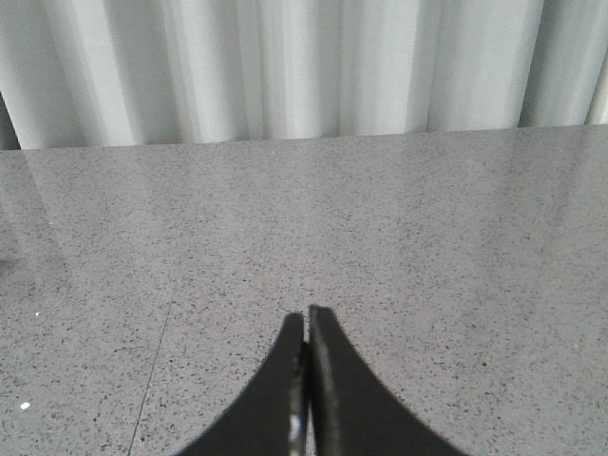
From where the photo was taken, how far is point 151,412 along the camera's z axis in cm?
31.2

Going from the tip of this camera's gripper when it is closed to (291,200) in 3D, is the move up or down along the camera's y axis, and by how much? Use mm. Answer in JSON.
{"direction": "up", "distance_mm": 50}

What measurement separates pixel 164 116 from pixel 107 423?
47.6 cm

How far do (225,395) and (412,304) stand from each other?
168 millimetres

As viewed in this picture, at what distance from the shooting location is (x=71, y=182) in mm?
585

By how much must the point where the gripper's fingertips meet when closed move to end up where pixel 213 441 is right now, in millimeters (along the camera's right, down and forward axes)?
(-15, -1, -52)

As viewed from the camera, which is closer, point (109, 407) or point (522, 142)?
point (109, 407)

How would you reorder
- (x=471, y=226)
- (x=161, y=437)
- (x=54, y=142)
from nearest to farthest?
(x=161, y=437), (x=471, y=226), (x=54, y=142)

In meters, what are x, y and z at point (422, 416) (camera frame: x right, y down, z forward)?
(0.079, 0.129, 0.305)

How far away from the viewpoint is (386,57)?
2.084 feet

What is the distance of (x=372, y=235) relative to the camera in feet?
1.56

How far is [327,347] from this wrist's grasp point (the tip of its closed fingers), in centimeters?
2.5

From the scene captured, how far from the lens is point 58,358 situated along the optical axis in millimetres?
352

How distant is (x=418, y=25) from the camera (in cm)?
60.7

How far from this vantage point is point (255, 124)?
69.4cm

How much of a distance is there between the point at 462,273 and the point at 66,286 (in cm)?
35.4

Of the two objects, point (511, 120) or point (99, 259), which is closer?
point (99, 259)

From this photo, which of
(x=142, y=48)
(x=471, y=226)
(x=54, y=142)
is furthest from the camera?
(x=54, y=142)

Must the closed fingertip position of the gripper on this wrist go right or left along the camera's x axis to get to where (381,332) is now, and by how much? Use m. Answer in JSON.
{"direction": "right", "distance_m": 0.060}

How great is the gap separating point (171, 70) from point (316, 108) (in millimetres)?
209

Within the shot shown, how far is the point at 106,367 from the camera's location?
1.128 ft

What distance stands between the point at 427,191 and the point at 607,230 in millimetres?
181

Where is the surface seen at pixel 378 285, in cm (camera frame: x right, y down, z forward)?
(6.8, 6.0, 41.1)

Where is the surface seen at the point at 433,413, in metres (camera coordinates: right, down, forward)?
(0.086, 0.128, 0.307)

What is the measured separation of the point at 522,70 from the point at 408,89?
0.16m

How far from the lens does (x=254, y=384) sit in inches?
3.18

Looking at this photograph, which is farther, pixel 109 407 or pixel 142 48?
pixel 142 48
